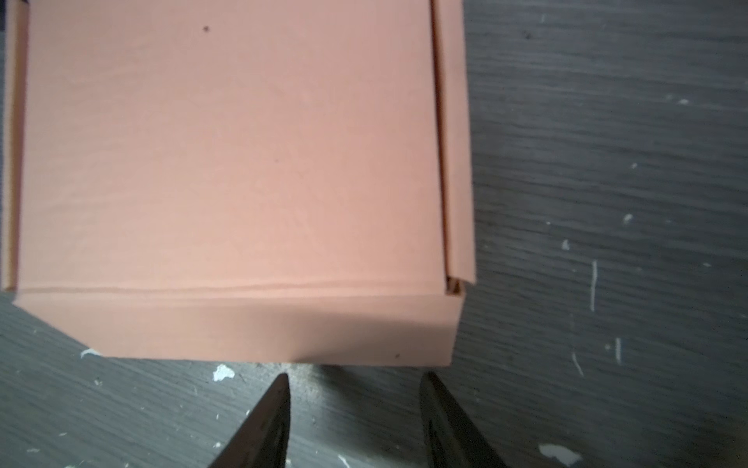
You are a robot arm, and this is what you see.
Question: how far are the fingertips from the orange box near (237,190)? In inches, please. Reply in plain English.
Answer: Approximately 3 inches.

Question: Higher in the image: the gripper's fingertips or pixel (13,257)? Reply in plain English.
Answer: Pixel (13,257) is higher in the image.

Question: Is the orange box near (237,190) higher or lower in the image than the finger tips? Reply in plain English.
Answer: In the image, the orange box near (237,190) appears higher than the finger tips.

